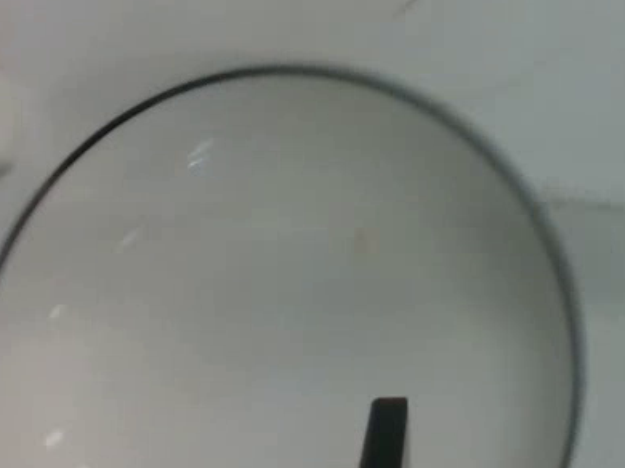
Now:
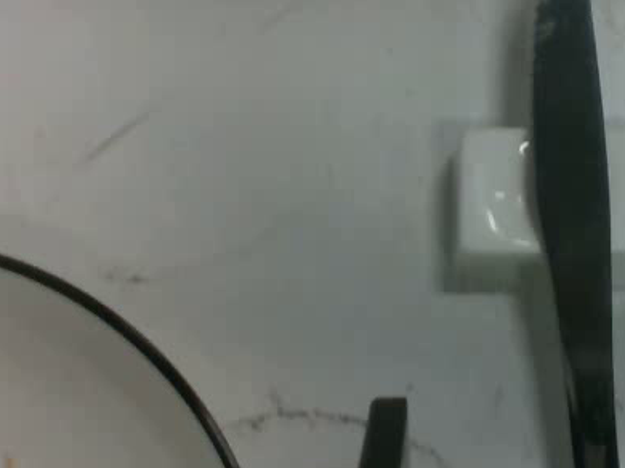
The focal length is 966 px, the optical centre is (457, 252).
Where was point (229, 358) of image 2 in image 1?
[515, 159]
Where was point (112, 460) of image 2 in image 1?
[435, 234]
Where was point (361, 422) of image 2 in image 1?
[617, 205]
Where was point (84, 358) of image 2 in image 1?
[408, 160]
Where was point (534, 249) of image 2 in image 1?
out of view
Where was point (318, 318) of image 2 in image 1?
[580, 128]
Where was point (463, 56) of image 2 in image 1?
out of view
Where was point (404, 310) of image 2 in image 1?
out of view
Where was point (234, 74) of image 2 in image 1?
out of view
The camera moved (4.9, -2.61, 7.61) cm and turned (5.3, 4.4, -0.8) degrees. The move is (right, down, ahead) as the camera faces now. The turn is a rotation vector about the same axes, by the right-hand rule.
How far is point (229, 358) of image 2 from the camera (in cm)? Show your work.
Match in image 1: (515, 159)
Lens distortion: small
Corrected for the turn = (515, 159) rotated by (-5.3, -4.4, 0.8) degrees = (441, 249)
Shift in x = 441 − 229 = 212 px
Pixels from centre = 441 − 457 = -16 px
Depth = (focal length × move right − pixels from centre × move ahead) ÷ shift = (966 × 4.9 − (-16) × 7.61) ÷ 212 = (4733.4 − (-121.76)) ÷ 212 = 4855.16 ÷ 212 = 22.9 cm
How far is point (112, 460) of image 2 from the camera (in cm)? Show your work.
Match in image 1: (435, 234)
Lens distortion: small
Corrected for the turn = (435, 234) rotated by (-5.3, -4.4, 0.8) degrees = (360, 323)
Shift in x = 360 − 112 = 248 px
Pixels from centre = 360 − 457 = -97 px
Depth = (focal length × move right − pixels from centre × move ahead) ÷ shift = (966 × 4.9 − (-97) × 7.61) ÷ 248 = (4733.4 − (-738.17)) ÷ 248 = 5471.57 ÷ 248 = 22.1 cm
